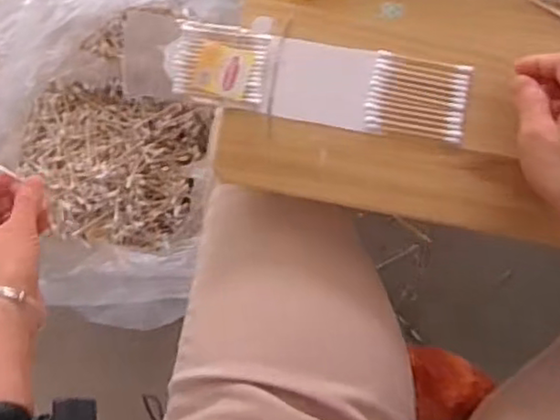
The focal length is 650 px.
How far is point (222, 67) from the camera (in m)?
0.477
